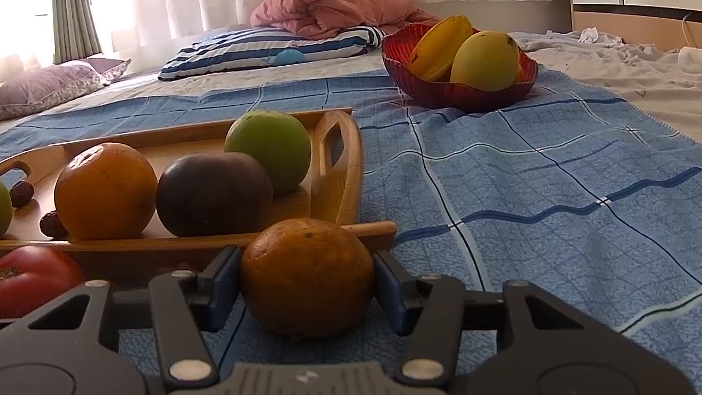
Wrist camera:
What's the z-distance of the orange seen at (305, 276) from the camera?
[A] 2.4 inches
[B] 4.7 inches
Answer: B
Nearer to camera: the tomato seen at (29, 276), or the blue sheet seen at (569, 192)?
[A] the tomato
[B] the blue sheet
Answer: A
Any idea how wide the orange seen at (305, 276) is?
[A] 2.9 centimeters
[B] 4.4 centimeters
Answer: B
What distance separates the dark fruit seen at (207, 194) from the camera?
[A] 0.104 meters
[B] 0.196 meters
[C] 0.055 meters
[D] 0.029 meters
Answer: B
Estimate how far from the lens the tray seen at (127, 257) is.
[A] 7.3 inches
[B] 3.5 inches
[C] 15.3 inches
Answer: A
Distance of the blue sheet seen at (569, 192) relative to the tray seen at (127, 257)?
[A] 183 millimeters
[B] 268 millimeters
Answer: B
